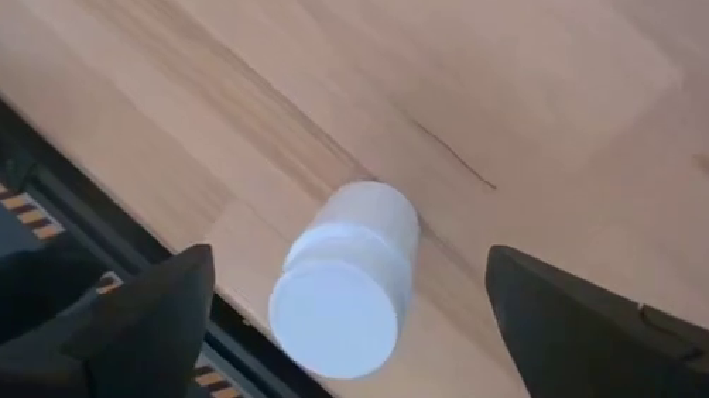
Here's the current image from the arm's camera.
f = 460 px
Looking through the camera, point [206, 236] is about 8.2 inches away.
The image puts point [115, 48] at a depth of 7.4 inches.
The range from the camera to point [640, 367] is 2.6 inches.
